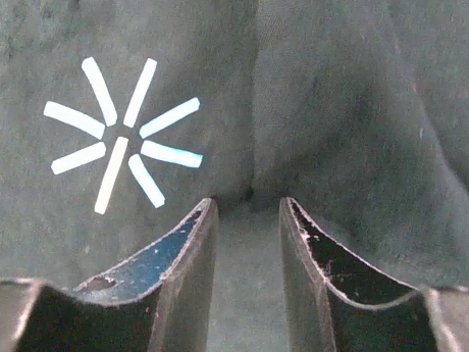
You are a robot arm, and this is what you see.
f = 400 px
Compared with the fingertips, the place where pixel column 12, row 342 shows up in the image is lower.
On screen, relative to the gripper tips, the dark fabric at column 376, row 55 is higher.
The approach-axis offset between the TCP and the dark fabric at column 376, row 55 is 3 centimetres.
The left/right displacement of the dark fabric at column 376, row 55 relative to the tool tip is 4 centimetres to the right.
